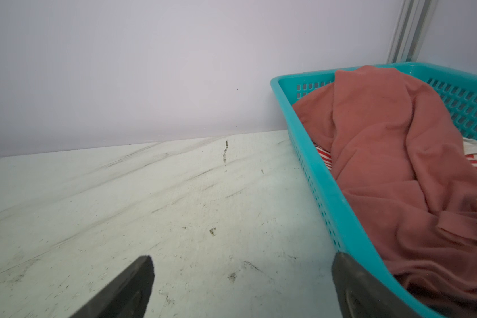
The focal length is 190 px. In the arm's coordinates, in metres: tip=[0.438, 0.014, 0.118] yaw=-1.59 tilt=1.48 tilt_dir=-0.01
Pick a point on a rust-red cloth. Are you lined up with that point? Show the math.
Rust-red cloth: at (411, 185)
Where the gripper would land, going straight down: below the picture
Error right in the picture ~ 0.160 m
Error up in the picture ~ 0.084 m
Picture right, in the arm's axes = (cos(yaw), sin(yaw)) = (cos(-1.59), sin(-1.59)) = (-0.019, -1.000)
Picture up, in the arm's axes = (-sin(yaw), cos(yaw)) = (1.000, -0.019)
Move = error right * picture right + error up * picture up = 0.160 * (-0.019, -1.000) + 0.084 * (1.000, -0.019) = (0.081, -0.162) m
Target = tip + move = (0.438, 0.014) + (0.081, -0.162) = (0.519, -0.148) m
Length of the move = sqrt(0.081**2 + (-0.162)**2) = 0.181 m
Lined up (within 0.02 m)? 0.181 >= 0.02, so no
